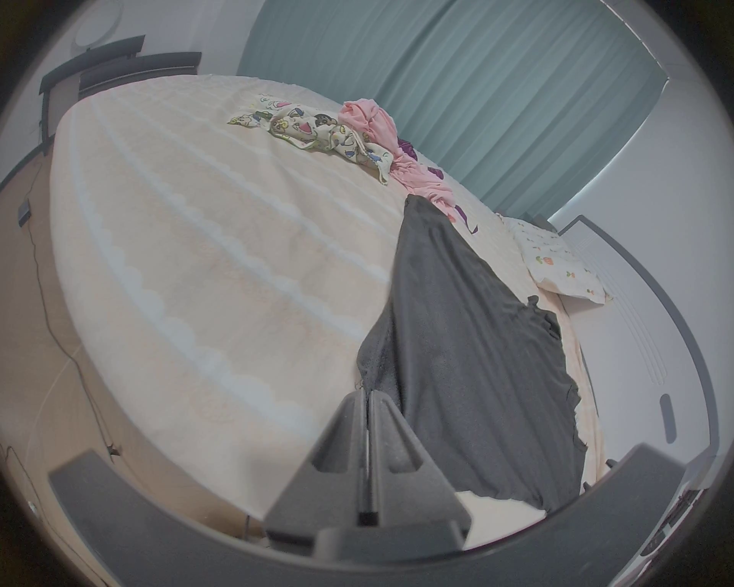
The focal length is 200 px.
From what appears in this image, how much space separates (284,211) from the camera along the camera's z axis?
0.190 metres

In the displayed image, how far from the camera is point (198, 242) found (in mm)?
126

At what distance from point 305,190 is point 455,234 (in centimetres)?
25.4

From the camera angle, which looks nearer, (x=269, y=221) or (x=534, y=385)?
(x=269, y=221)

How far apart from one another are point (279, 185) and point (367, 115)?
269 mm

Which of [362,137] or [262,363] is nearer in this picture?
[262,363]

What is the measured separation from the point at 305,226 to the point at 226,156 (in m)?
0.165

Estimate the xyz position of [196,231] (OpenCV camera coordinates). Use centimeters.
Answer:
(-14.0, -5.1, 12.8)

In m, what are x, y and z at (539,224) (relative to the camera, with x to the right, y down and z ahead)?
(1.246, -0.499, 1.094)

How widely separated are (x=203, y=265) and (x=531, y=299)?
0.642 m

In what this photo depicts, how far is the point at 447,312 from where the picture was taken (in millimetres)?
213

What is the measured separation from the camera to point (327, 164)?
0.302 metres

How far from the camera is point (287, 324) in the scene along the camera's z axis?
13.1 cm

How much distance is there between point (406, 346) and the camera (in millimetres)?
150

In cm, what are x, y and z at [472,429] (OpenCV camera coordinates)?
(9.4, 12.0, 14.1)

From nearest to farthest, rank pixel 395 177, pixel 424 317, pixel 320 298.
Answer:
pixel 320 298, pixel 424 317, pixel 395 177

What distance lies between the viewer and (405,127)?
3.959ft

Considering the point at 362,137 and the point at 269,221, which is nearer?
the point at 269,221

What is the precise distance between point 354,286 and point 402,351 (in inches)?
2.83

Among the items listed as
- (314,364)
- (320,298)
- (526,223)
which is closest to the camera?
(314,364)

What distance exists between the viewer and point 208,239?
0.131 metres

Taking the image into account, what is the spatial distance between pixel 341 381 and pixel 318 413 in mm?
26

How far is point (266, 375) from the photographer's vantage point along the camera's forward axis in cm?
10.6
